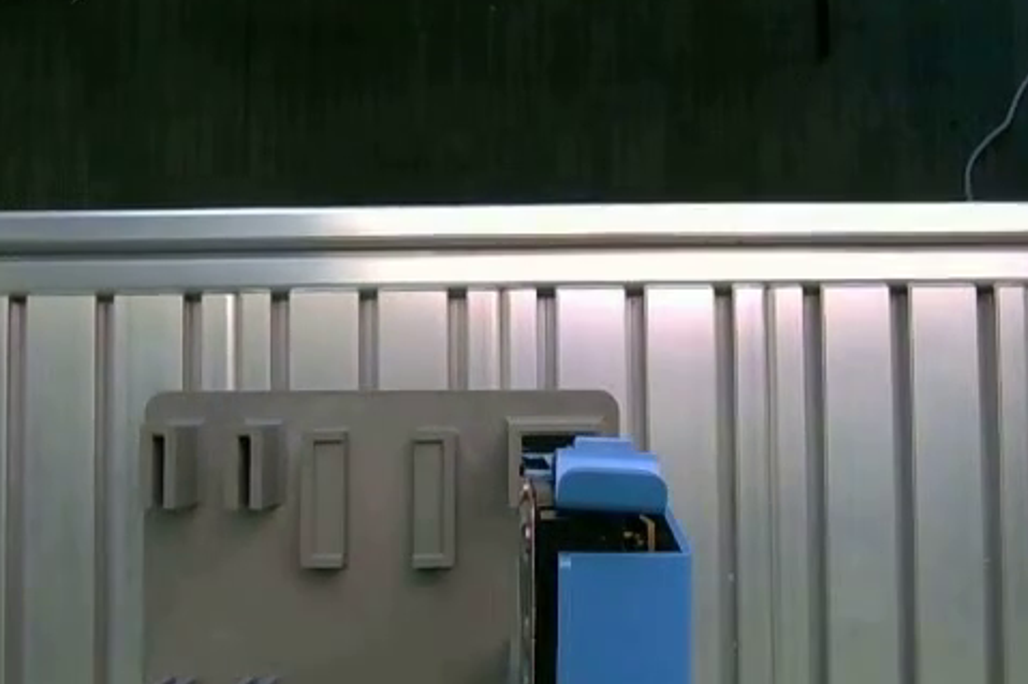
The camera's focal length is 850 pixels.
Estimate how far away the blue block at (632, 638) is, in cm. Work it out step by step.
True span ~ 1.9 cm
Edges: (559, 638), (689, 638)
Span in pixels = 689 - 559 = 130 px
Distance from the camera = focal length * true span / span in pixels = 850 * 1.9 / 130 = 12.4 cm
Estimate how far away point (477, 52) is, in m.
1.199
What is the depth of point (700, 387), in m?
0.378
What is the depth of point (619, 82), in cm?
120.2
